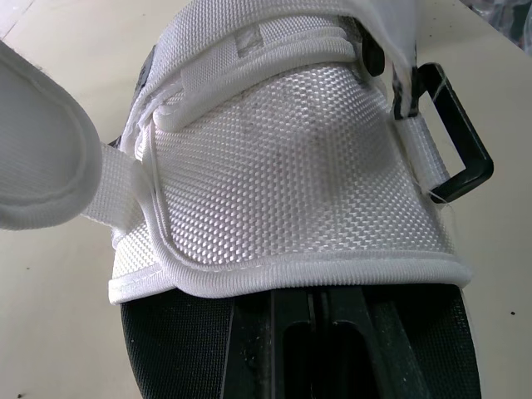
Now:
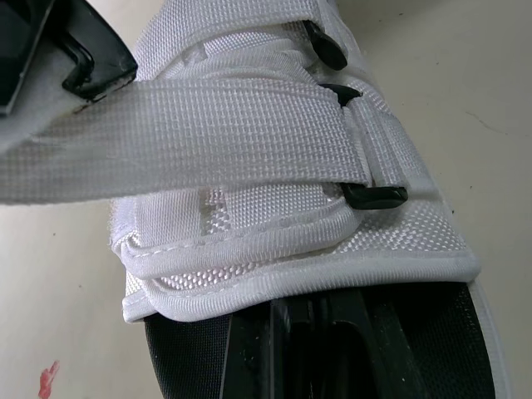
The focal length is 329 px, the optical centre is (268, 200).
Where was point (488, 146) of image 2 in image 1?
hidden
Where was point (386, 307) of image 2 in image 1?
on the gripper
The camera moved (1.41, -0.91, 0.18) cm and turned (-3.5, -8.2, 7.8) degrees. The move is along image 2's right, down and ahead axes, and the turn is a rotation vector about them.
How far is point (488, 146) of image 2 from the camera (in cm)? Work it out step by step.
Same point in image 1: hidden, so can't triangulate
Depth ≈ 12.2 cm
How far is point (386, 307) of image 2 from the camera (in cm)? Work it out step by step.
Same point in image 1: it moves with the camera, so can't triangulate
Depth ≈ 6.4 cm
